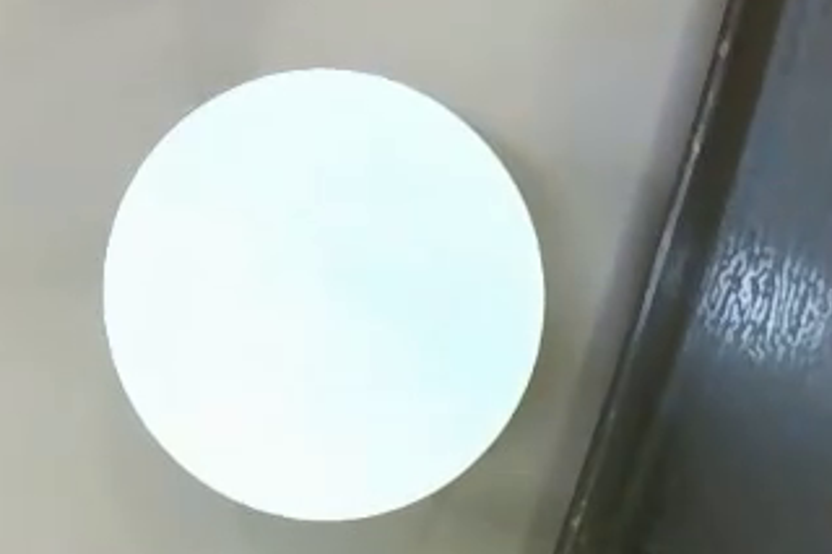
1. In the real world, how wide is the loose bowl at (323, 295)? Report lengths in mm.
113 millimeters.
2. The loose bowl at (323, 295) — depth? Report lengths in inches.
8.9 inches.
